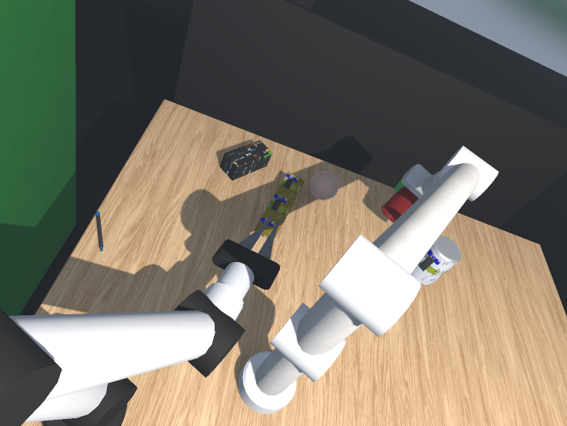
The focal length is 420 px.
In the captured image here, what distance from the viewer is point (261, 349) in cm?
75.0

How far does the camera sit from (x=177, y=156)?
0.969 meters

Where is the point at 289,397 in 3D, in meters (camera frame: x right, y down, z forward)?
(0.010, 0.299, 0.679)

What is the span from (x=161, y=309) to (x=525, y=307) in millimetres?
913

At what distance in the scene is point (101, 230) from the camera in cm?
77.6

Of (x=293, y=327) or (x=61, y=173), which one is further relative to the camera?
(x=61, y=173)

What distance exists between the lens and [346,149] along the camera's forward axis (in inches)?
52.83

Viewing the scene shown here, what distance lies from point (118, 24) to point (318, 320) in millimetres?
2472

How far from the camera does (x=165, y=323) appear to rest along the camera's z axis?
0.441 m

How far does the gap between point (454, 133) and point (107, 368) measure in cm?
117.8

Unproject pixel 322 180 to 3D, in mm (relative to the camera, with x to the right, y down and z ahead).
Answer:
(94, -77, 1001)

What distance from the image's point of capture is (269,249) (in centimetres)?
73.9

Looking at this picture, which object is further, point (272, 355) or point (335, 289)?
point (272, 355)

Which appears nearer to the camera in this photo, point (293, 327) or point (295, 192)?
point (293, 327)

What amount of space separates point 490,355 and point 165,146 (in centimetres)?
87.9

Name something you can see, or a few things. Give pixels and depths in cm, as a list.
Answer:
- box (245, 159): 97.3 cm
- can (437, 260): 92.8 cm
- ball (324, 186): 100.0 cm
- pen (99, 231): 77.3 cm

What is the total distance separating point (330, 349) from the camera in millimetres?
532

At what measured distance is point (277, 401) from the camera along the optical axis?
2.188 ft
